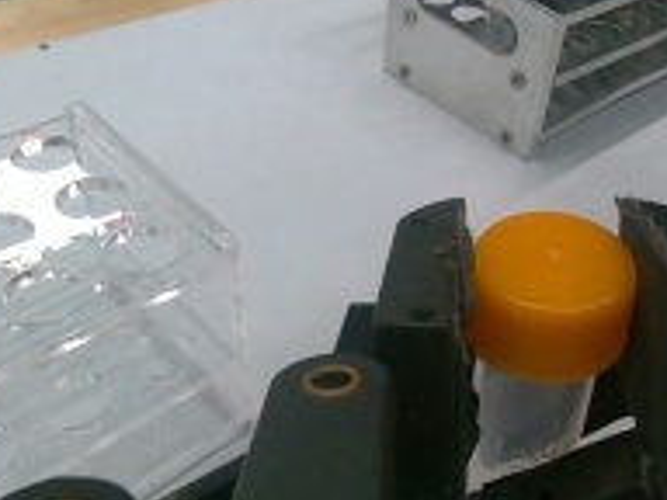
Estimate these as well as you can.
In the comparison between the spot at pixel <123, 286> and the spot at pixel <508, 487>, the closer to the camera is the spot at pixel <508, 487>.
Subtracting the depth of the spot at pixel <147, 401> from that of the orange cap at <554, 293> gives -0.121 m.
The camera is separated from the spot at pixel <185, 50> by 0.408 m.
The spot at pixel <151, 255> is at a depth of 0.191 m.
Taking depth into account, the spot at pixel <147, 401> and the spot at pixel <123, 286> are 0.040 m apart.
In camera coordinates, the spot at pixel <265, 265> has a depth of 0.290 m.
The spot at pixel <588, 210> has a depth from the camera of 0.319 m.
